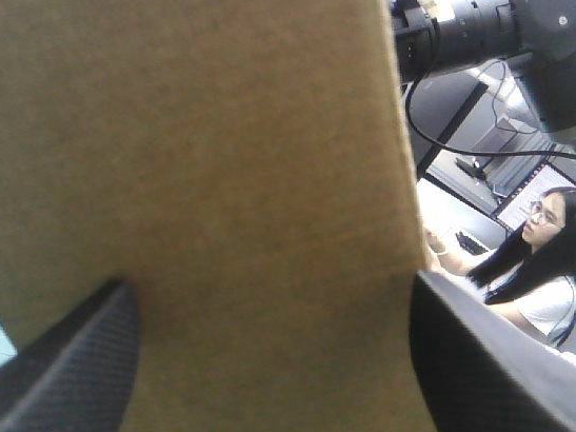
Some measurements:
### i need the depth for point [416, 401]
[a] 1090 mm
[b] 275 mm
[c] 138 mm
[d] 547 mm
[c]

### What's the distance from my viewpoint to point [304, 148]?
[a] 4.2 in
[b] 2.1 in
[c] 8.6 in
[a]

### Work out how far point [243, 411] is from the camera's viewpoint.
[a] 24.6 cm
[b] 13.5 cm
[b]

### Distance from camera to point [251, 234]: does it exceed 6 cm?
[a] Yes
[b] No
[a]

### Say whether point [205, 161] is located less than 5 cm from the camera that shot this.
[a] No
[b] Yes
[a]

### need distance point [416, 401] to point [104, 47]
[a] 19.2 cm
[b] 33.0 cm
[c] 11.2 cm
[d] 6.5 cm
[c]

